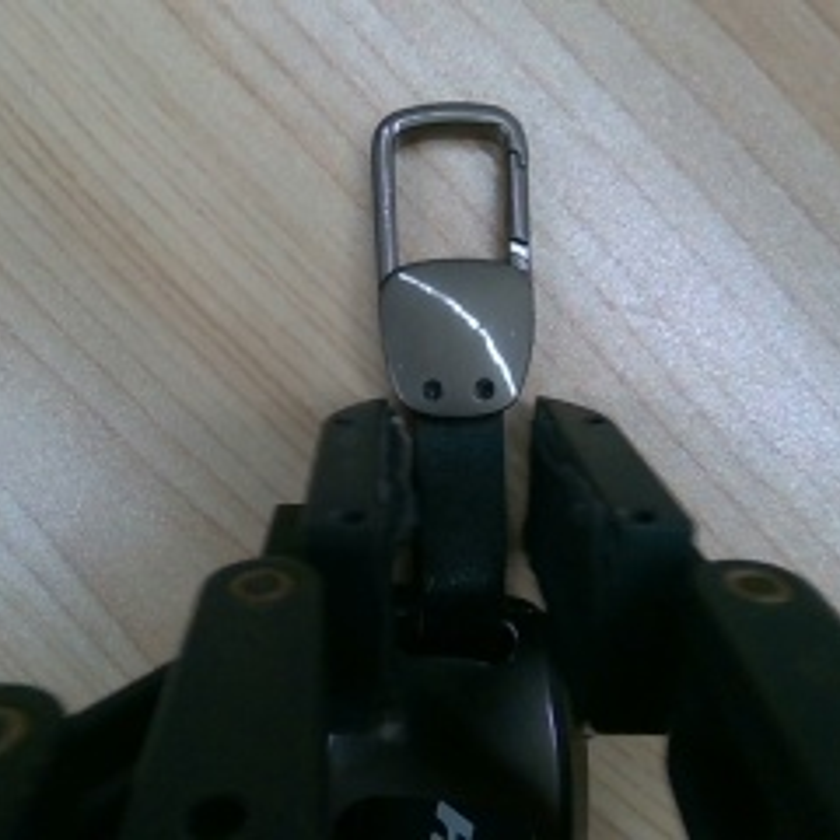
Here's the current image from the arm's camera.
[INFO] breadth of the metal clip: 2 centimeters
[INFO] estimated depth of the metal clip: 8 centimeters
